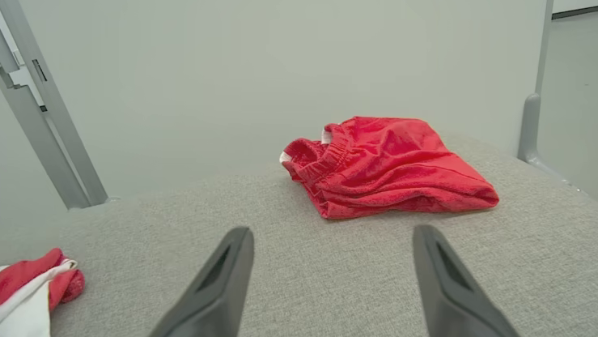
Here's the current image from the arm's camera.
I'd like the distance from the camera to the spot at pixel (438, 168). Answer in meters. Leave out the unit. 0.334
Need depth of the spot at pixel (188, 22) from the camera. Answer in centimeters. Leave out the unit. 69.7
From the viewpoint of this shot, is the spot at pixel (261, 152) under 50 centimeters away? nope
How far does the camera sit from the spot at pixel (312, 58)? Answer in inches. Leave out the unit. 30.3
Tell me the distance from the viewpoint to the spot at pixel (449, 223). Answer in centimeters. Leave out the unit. 31.9
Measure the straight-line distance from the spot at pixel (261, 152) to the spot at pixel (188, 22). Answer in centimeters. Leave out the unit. 26.5
